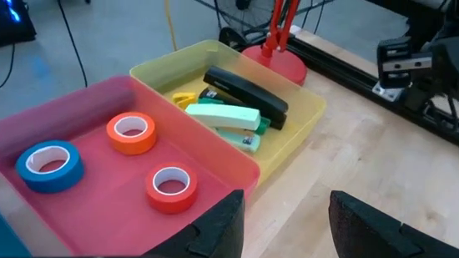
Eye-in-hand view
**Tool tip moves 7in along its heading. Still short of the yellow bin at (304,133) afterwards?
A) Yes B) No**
A

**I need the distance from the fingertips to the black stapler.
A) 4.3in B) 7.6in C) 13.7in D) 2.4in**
C

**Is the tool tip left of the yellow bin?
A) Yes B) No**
A

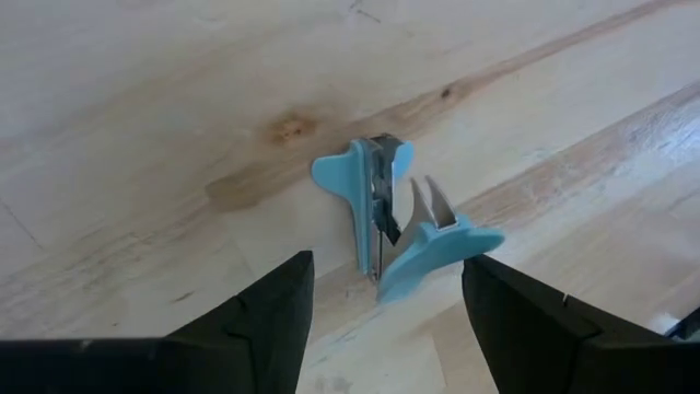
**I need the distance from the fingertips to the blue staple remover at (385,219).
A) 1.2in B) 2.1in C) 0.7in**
C

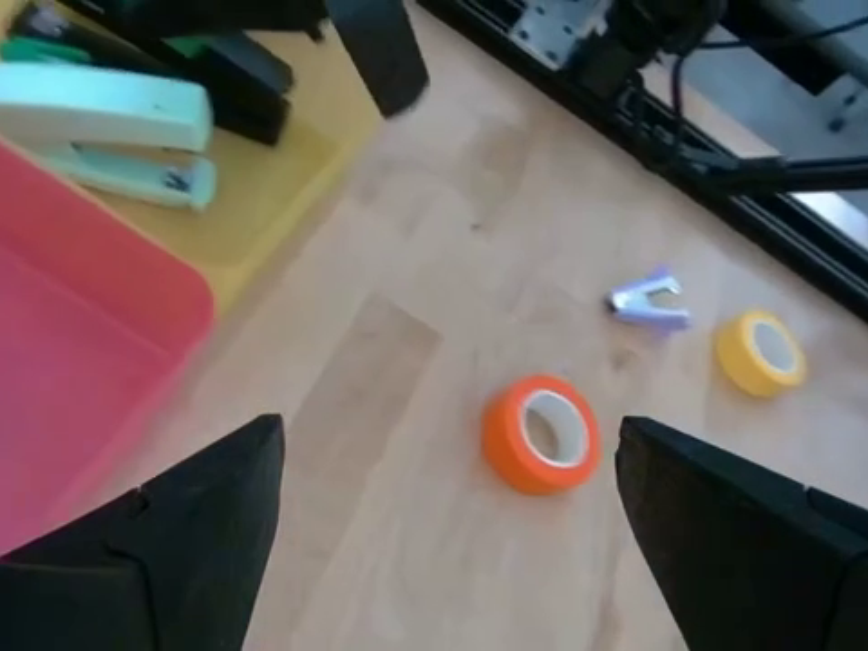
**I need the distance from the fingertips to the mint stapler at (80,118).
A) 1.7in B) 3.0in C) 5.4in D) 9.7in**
D

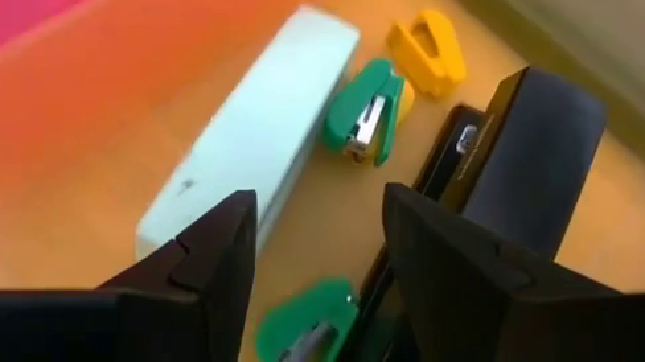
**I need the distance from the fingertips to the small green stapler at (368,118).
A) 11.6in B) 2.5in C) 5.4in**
B

